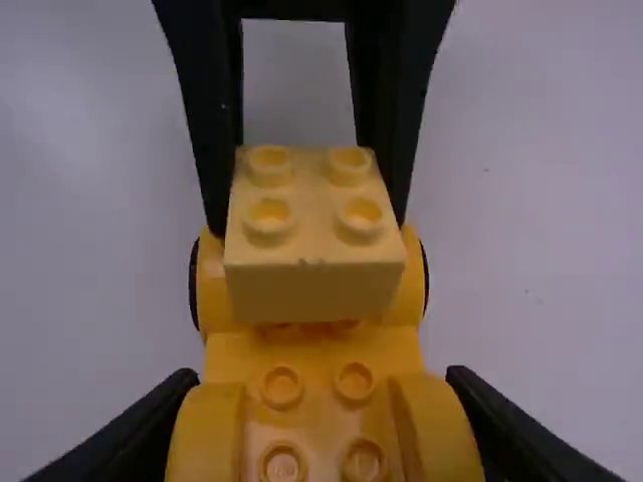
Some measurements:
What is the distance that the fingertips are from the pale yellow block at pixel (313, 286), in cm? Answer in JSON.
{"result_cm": 3.6}
